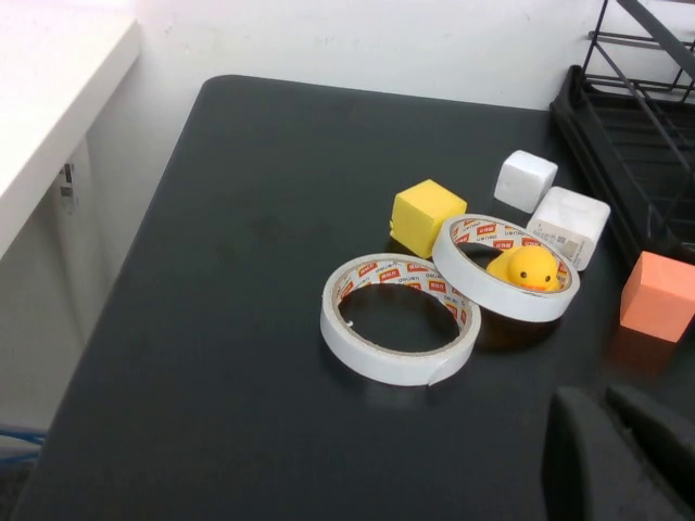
Which is closest to the camera between point (665, 310) and point (308, 401)?
Answer:
That's point (308, 401).
Estimate depth: point (52, 440). (Unit: metres)
Answer:
Its depth is about 0.318m.
Report the point-to-point distance between point (262, 62) and point (52, 440). (Unit: metres)
Answer:
They're about 0.464m apart.
Which is the far one, point (564, 376) or point (262, 62)?
Answer:
That would be point (262, 62).
Please report the distance between the lens and point (630, 436). (Unit: metres)
Answer:
Around 0.092m.
Tell me how far into the scene point (72, 243) sits, measured from the camera. (Unit: metres)
Answer:
Somewhere near 0.783m.
